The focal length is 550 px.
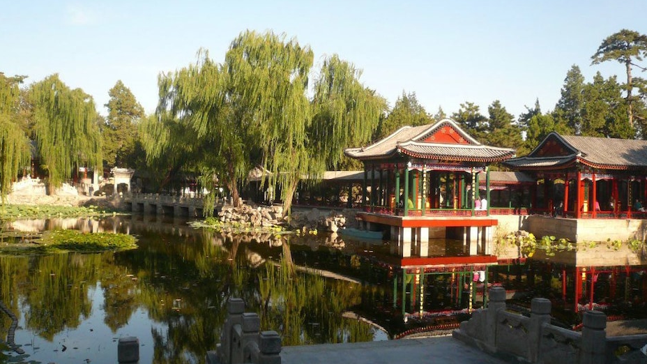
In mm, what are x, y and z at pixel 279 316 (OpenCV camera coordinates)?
(-786, 2431, 9927)

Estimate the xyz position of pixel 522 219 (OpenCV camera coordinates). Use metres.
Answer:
(8.90, 1.67, 24.85)

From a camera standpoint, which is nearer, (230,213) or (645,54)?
(230,213)

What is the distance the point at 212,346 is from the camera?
806 cm

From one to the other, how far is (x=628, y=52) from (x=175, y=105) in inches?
1378

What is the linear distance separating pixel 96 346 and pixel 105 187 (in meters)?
37.7

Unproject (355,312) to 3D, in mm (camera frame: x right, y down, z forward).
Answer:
(615, 2468, 10481)

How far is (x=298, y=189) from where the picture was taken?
3288 cm

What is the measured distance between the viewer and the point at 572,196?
2739 cm

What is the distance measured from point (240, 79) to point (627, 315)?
1900 cm

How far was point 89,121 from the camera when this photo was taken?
120 ft

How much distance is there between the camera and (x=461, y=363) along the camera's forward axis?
596 cm

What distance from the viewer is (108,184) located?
43134 millimetres

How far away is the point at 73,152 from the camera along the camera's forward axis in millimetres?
35633

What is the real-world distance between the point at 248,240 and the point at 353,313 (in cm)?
1244

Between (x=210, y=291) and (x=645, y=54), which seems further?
(x=645, y=54)

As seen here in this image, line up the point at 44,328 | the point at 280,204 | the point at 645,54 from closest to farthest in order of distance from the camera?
the point at 44,328
the point at 280,204
the point at 645,54

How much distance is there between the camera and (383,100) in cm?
3107

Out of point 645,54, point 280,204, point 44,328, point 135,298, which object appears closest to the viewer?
point 44,328

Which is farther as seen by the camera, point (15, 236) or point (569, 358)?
point (15, 236)

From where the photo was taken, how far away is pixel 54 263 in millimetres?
14745

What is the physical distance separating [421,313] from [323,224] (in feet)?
51.9

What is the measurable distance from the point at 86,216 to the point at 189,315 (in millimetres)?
25379
